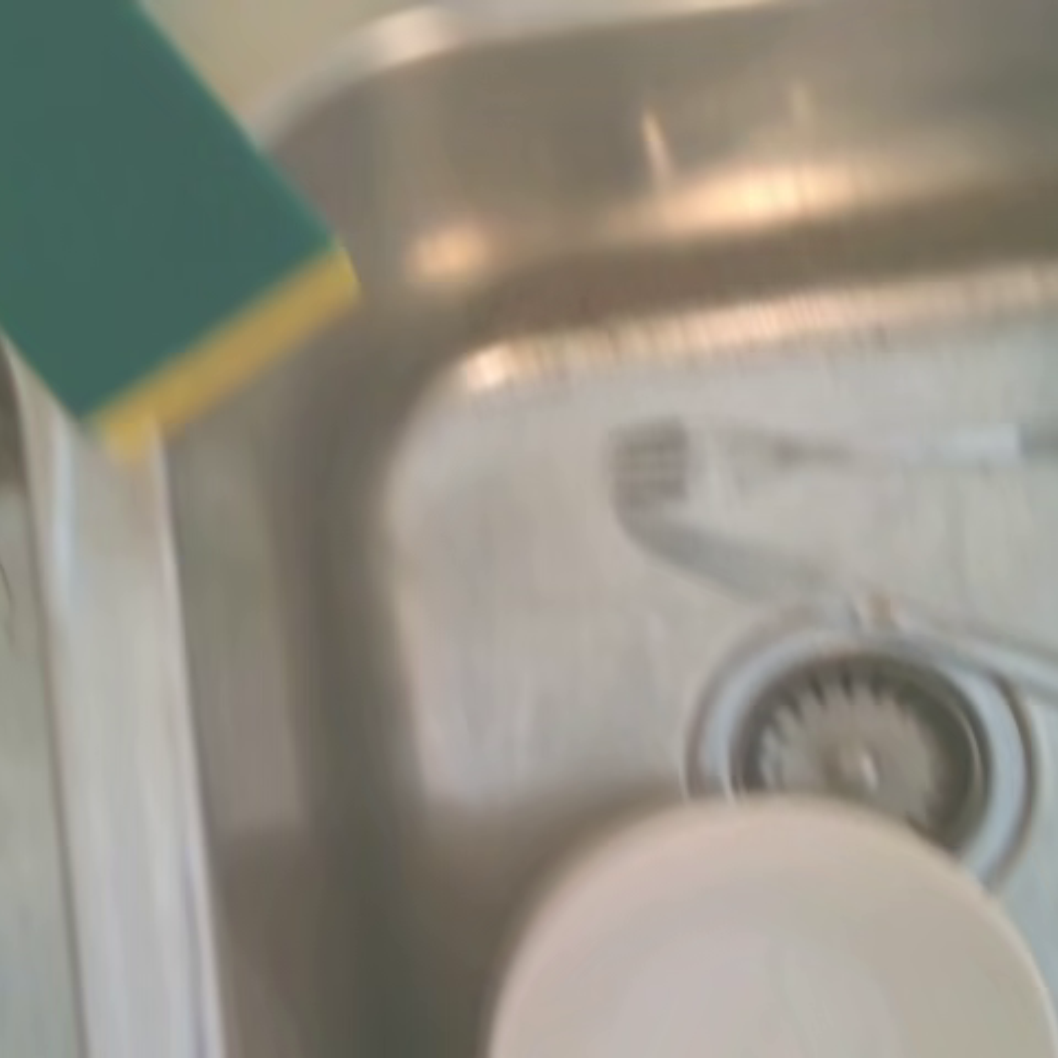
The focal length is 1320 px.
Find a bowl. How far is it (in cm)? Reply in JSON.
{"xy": [776, 935], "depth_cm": 38.3}
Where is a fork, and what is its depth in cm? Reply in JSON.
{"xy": [799, 450], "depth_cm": 47.5}
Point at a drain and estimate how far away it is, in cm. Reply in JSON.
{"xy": [858, 739], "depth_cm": 46.7}
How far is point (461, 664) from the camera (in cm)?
47.0
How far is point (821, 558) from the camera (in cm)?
47.2
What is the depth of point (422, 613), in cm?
47.1
